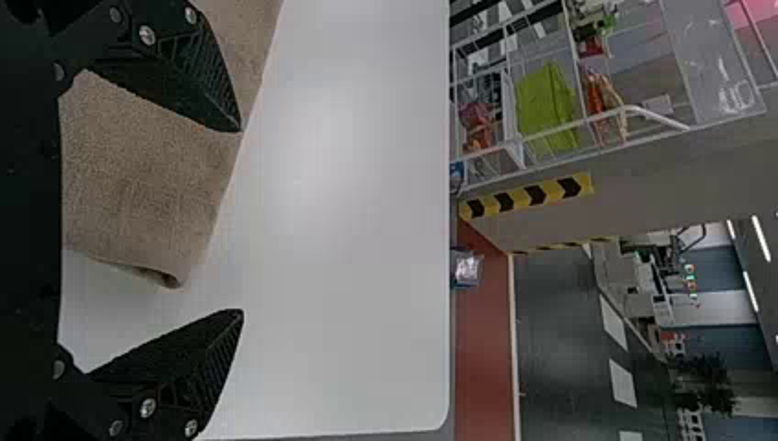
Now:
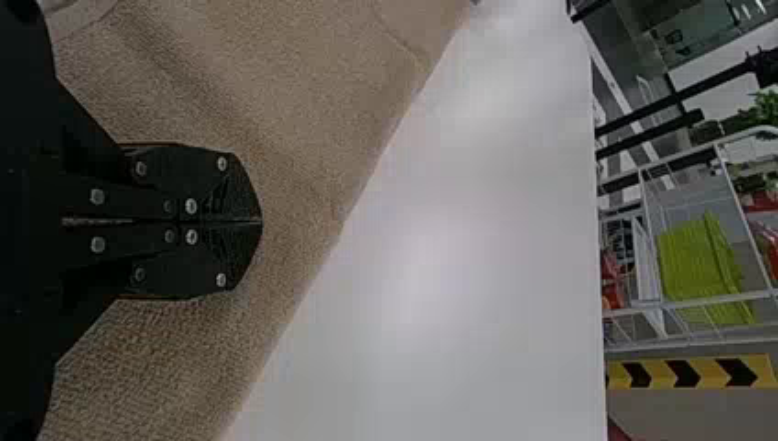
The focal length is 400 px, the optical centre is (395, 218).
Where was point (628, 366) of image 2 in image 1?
[498, 196]
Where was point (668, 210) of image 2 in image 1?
[529, 60]
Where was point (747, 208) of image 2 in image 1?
[583, 54]
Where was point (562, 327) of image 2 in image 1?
[417, 145]
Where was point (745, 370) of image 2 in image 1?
[574, 184]
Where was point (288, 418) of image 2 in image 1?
[256, 184]
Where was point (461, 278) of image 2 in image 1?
[343, 112]
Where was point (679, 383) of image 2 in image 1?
[533, 202]
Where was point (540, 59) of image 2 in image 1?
out of view
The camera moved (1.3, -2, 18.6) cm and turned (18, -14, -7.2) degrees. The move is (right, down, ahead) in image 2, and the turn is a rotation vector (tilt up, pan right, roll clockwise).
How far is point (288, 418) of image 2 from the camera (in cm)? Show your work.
Match in image 1: (256, 184)
Lens distortion: small
Without the rotation = (256, 184) rotated by (-18, 14, 7.2) degrees = (355, 299)
Disparity in y = 299 - 418 = -119 px
Pixels from centre = 299 - 218 = 81 px
Depth = (focal length * move down - pixels from centre * move ahead) / disparity = (400 * (-2) - 81 * 18.6) / (-119) = (-800 - 1506.6) / (-119) = -2306.6 / (-119) = 19.4 cm
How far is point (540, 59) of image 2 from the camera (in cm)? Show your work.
Match in image 1: out of view, so can't triangulate
Depth by eye ~ 64.9 cm
